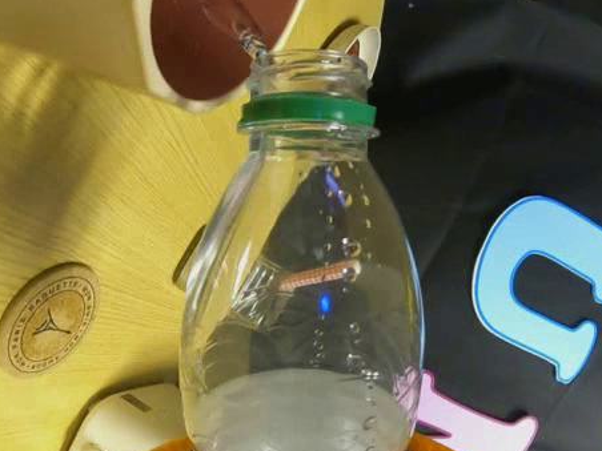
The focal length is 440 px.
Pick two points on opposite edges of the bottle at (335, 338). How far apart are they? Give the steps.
Physical size ≈ 5.8 cm
Edge pixels: (182, 331), (422, 342)
Apparent size = √((422 - 182)² + (342 - 331)²) = 240 px
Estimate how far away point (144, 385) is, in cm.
43.4
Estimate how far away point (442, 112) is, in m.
0.745
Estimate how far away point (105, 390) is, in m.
0.361
